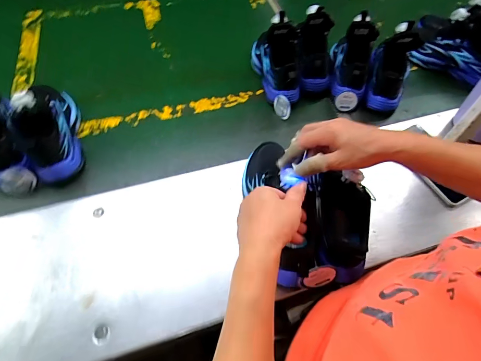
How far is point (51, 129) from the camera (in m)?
0.52
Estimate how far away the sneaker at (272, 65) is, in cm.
66.5
